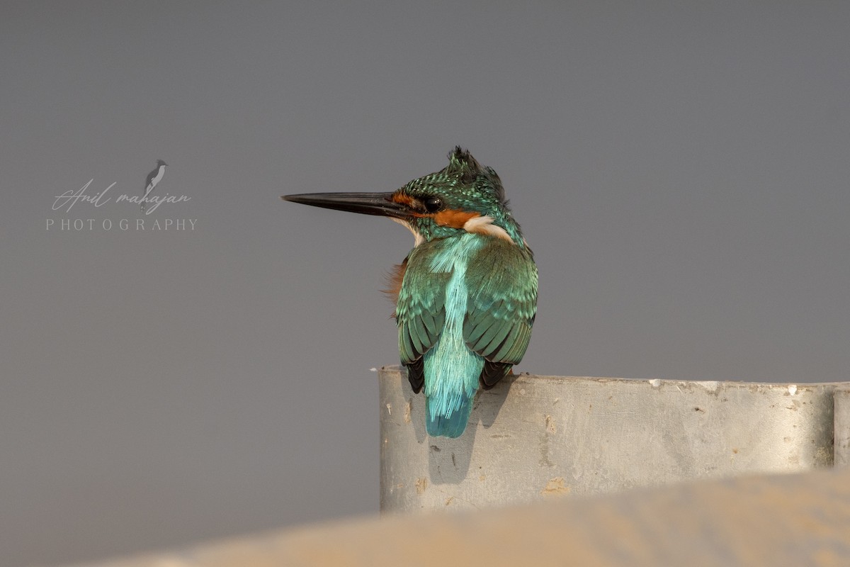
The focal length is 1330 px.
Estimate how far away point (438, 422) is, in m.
0.499
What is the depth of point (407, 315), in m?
0.557
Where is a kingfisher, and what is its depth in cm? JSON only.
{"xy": [455, 284], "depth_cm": 55.4}
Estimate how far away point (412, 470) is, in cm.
50.6
